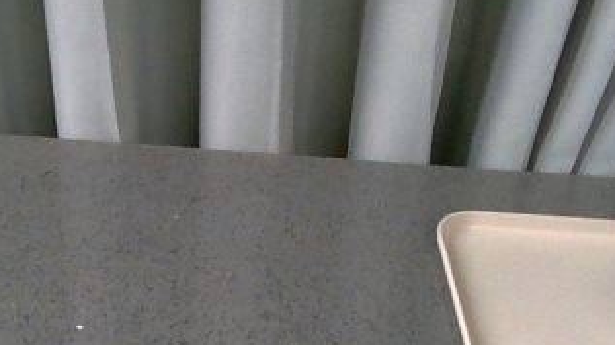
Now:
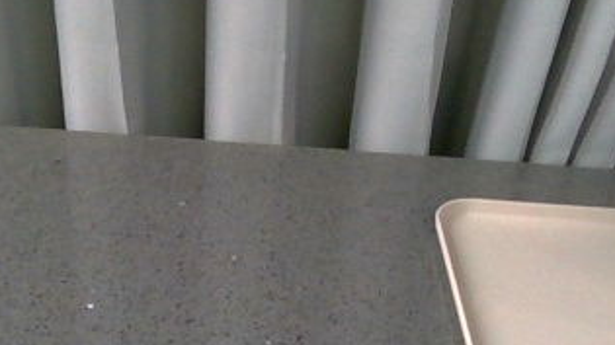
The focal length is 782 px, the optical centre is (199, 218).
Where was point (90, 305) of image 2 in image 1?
[80, 326]
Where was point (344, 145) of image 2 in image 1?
[343, 153]
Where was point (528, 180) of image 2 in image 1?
[532, 190]
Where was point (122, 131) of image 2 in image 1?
[114, 139]
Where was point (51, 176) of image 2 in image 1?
[41, 187]
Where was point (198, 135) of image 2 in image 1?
[192, 143]
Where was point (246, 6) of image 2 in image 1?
[242, 12]
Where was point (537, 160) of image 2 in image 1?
[542, 169]
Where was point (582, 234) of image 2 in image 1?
[589, 248]
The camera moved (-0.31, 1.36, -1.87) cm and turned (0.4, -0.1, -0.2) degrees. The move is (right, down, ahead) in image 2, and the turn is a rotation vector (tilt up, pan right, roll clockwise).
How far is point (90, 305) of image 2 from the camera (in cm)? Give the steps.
Same point in image 1: (80, 326)
Lens distortion: small
With the camera's turn undone = (80, 326) rotated by (-0.4, 0.1, 0.2) degrees = (81, 331)
Disparity in y = 331 - 305 = 26 px
Pixels from centre = 331 - 218 = 113 px
Depth = (focal length * move down - pixels from centre * move ahead) / disparity = (782 * 1.36 - 113 * (-1.87)) / 26 = (1063.52 - (-211.31)) / 26 = 1274.83 / 26 = 49.0 cm
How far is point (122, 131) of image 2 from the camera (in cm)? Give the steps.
Same point in image 1: (114, 139)
Lens distortion: small
With the camera's turn undone = (114, 139) rotated by (-0.4, 0.1, 0.2) degrees = (116, 144)
Disparity in y = 144 - 131 = 13 px
Pixels from centre = 144 - 218 = -74 px
Depth = (focal length * move down - pixels from centre * move ahead) / disparity = (782 * 1.36 - (-74) * (-1.87)) / 13 = (1063.52 - 138.38) / 13 = 925.14 / 13 = 71.2 cm
